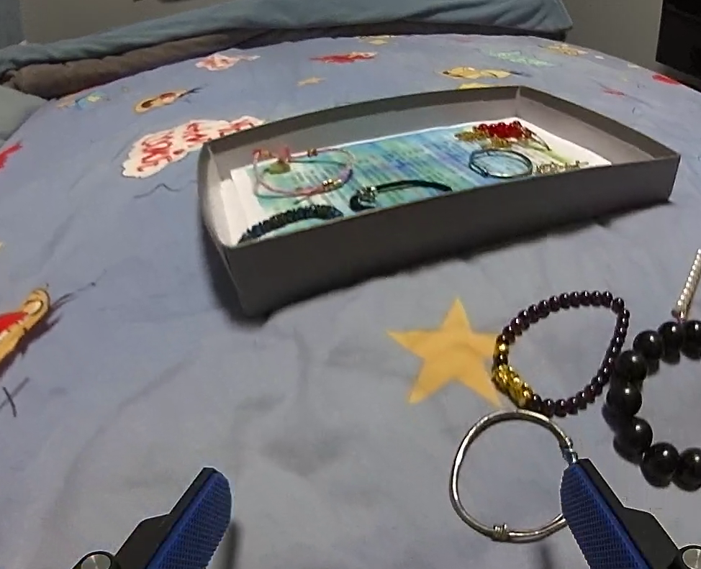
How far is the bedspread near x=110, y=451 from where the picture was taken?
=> Estimated at 134 millimeters.
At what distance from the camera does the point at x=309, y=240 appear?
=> 182 millimeters.
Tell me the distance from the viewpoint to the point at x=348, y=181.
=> Roughly 297 millimeters from the viewpoint.
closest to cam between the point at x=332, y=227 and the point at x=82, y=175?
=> I'd say the point at x=332, y=227.
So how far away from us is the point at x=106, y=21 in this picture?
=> Around 1728 millimeters.
